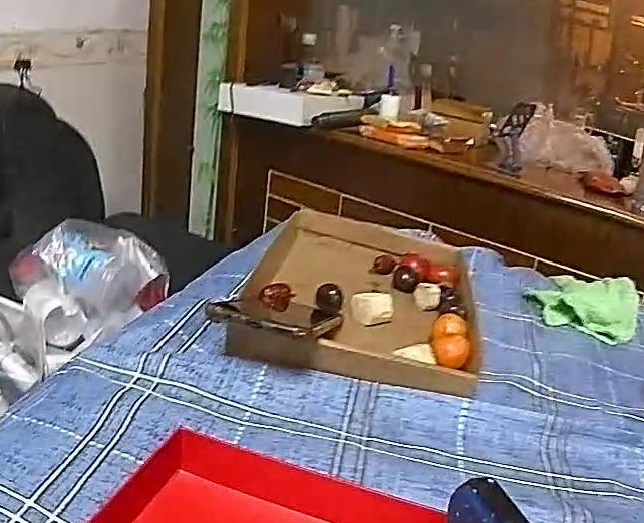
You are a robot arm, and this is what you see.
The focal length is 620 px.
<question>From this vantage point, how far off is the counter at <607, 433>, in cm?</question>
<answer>Roughly 44.3 cm</answer>
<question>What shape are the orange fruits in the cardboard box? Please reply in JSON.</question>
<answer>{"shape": "round"}</answer>
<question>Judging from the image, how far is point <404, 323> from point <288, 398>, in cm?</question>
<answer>Roughly 18.8 cm</answer>
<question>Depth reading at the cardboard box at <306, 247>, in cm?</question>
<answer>Roughly 73.4 cm</answer>
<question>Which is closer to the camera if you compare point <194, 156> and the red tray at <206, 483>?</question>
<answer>The red tray at <206, 483></answer>
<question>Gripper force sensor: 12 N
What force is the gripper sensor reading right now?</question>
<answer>12 N</answer>
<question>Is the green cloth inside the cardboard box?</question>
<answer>No, it's on the table.</answer>
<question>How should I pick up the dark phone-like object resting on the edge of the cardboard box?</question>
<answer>Grip it gently by its sides.</answer>
